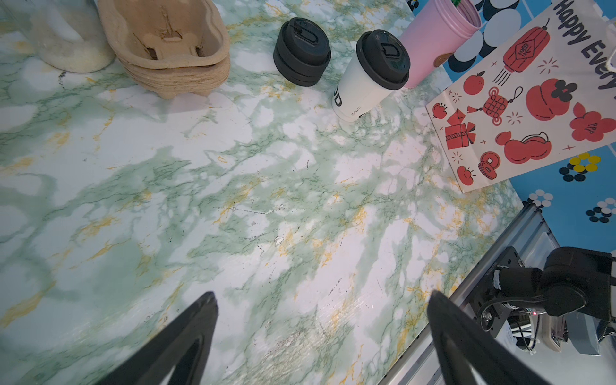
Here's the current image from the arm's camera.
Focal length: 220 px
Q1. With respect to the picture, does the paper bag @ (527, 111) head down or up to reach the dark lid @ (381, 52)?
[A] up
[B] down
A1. A

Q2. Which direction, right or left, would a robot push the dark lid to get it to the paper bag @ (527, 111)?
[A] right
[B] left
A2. A

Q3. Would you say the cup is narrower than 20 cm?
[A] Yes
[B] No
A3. A

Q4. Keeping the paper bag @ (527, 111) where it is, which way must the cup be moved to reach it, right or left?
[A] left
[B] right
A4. B

